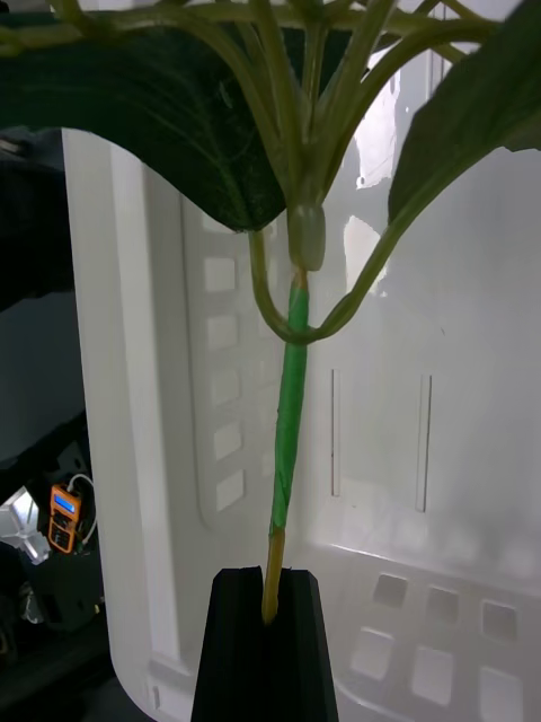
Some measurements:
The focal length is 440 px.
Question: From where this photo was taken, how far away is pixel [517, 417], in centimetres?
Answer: Approx. 20.8 cm.

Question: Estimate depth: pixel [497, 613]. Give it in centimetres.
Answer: Approx. 21.3 cm.

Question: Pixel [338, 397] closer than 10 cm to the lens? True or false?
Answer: False.

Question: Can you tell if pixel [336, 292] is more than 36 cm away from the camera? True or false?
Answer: False.

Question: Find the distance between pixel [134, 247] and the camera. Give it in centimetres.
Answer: Approx. 16.3 cm.

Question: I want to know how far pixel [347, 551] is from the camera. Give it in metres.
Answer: Approx. 0.259 m.

